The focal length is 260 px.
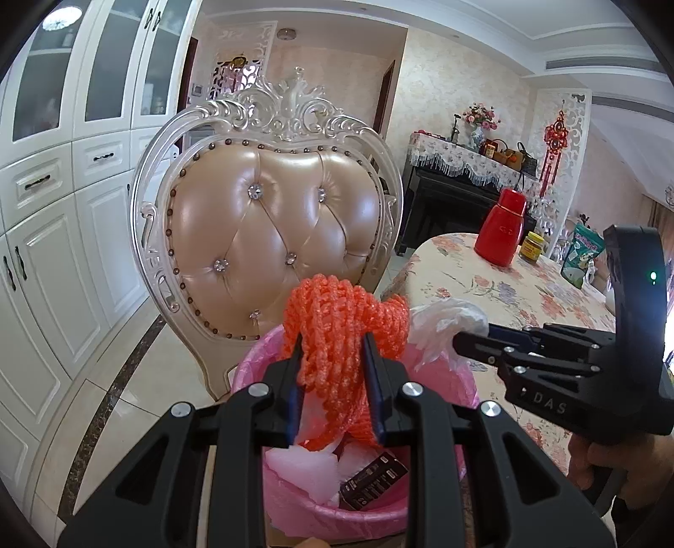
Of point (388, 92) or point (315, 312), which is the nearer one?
point (315, 312)

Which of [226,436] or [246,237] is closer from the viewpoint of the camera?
[226,436]

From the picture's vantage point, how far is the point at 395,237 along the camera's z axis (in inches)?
23.03

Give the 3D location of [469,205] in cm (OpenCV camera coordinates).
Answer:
(130.6, -70.7, 223.7)

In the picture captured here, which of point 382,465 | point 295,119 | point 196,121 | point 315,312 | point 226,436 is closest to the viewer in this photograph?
point 226,436

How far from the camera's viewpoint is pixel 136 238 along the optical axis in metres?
0.29

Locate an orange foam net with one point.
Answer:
[337, 325]

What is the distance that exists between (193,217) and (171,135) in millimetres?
135

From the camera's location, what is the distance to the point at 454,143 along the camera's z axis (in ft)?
7.25

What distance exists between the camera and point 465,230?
2.41 metres

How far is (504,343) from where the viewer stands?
14.2 cm

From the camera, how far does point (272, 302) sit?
0.46m

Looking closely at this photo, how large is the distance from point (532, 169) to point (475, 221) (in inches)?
41.19

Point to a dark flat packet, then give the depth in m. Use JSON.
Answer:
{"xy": [375, 481], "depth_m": 0.243}

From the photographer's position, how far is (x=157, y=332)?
113.2 centimetres

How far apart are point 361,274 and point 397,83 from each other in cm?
258.3

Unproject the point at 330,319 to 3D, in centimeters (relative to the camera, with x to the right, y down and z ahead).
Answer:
(-0.2, 2.0, 12.1)

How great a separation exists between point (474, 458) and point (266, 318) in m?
0.46

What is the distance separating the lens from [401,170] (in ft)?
8.32

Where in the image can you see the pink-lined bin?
[379,510]
